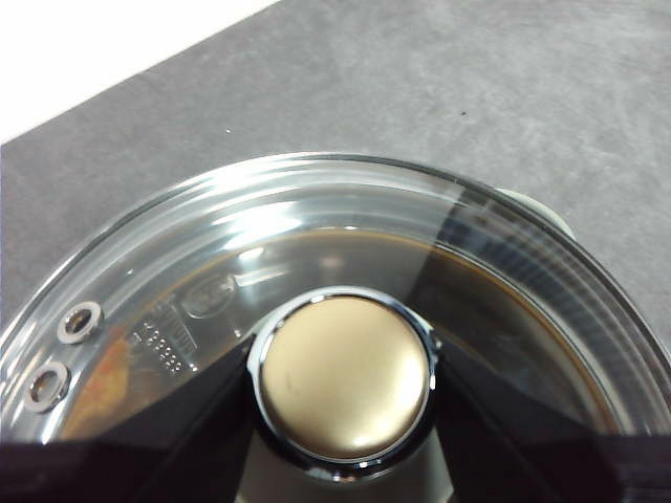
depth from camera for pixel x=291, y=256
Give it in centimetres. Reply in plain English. Its depth is about 18.6 centimetres.
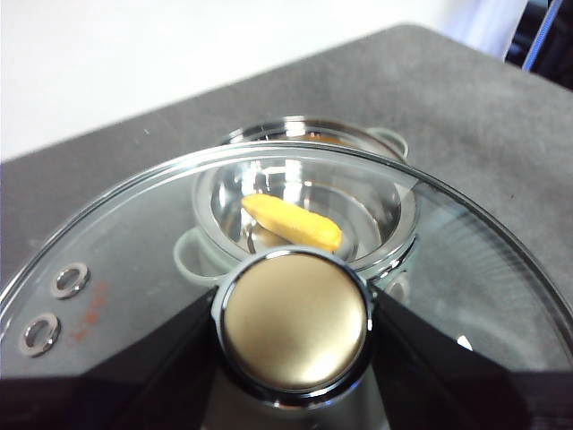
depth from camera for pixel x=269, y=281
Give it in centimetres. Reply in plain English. Its depth is about 10.7 centimetres.
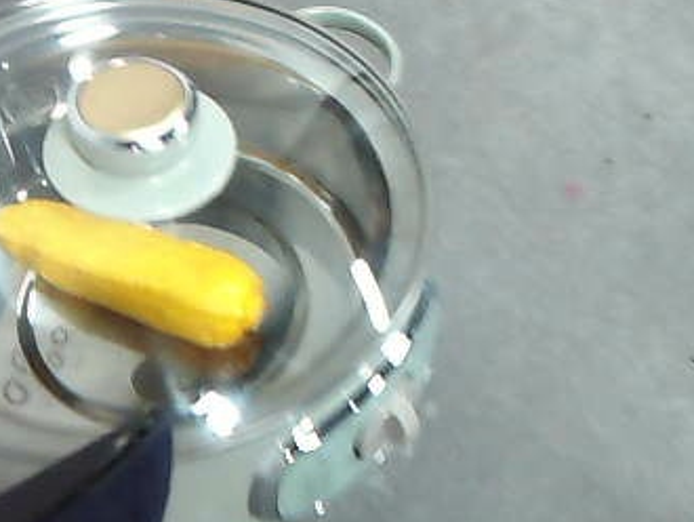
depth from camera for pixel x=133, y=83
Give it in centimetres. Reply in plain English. Its depth is about 36.5 centimetres.
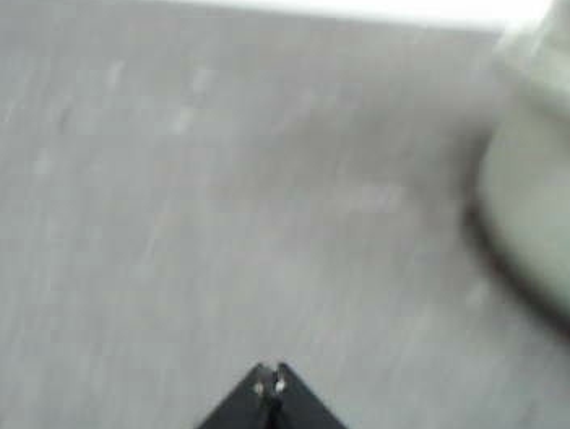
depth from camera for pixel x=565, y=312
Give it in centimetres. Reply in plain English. Its depth is about 37.6 centimetres.
